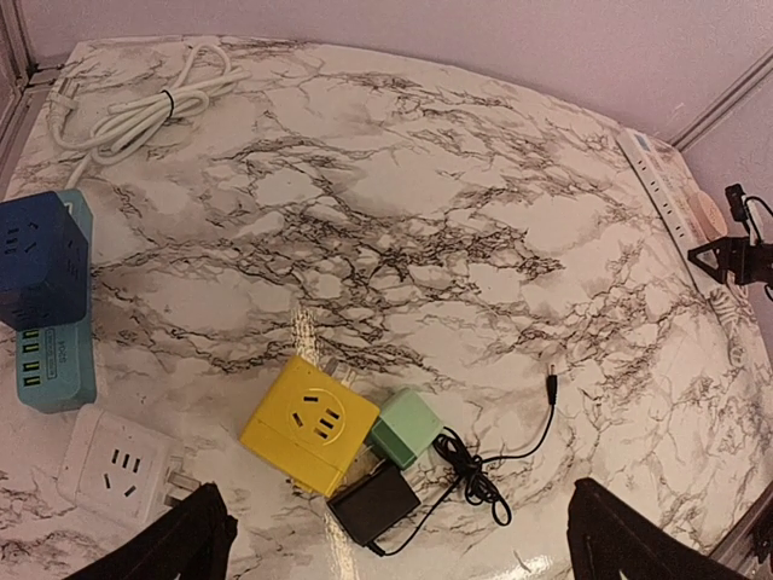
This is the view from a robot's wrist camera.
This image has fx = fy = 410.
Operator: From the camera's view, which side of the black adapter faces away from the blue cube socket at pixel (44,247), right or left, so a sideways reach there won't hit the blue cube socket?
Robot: right
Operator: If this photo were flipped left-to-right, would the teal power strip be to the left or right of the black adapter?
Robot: right
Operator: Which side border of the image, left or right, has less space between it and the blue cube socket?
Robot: left
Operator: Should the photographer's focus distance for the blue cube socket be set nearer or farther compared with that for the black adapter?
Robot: nearer
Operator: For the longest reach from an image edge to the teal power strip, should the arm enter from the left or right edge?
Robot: right
